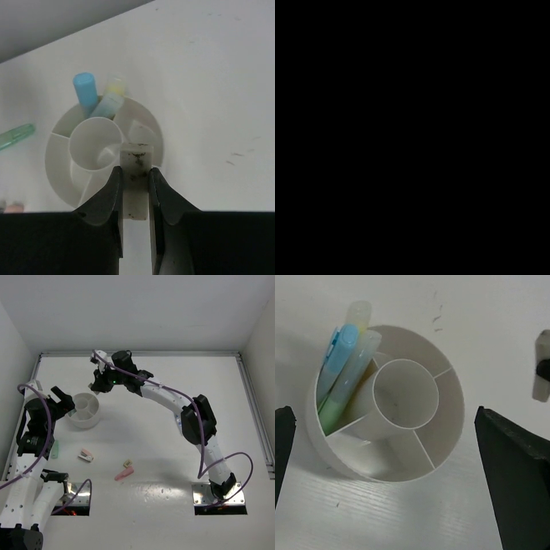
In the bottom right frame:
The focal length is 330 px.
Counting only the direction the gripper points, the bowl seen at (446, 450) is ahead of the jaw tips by 7 centimetres.
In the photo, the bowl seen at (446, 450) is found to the right of the gripper.
